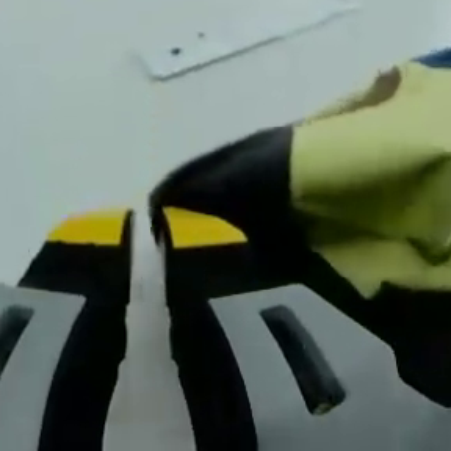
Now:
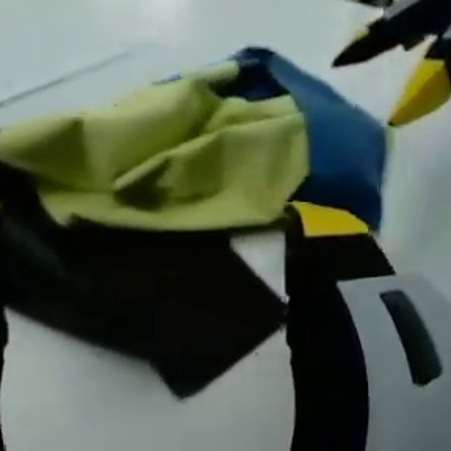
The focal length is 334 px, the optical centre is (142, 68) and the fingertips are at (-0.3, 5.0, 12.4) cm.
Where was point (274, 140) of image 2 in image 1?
out of view
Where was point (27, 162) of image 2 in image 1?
[330, 205]
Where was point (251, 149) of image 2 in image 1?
out of view
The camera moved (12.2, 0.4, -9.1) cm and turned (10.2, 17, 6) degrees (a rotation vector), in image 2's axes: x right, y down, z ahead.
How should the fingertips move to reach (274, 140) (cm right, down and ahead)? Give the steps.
Match in image 1: out of view, so can't triangulate
Estimated depth ≈ 19.5 cm
Right of the camera ≈ 8.3 cm
Down from the camera ≈ 4.5 cm
From the fingertips = (right, down, depth) - fingertips = (8.3, 4.5, 19.5) - (-0.3, 5.0, 12.4) = (8.6, -0.5, 7.1) cm
If I closed now, would that point be between the fingertips? no
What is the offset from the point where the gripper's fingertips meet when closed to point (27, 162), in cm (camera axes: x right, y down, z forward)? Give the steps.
Match in image 1: (330, 205)
Lens distortion: too large to triangulate
Estimated depth ≈ 21.1 cm
Right of the camera ≈ -7.8 cm
Down from the camera ≈ 6.4 cm
From the fingertips = (right, down, depth) - fingertips = (-7.8, 6.4, 21.1) - (-0.3, 5.0, 12.4) = (-7.5, 1.4, 8.7) cm
If I closed now, would that point be between the fingertips? no
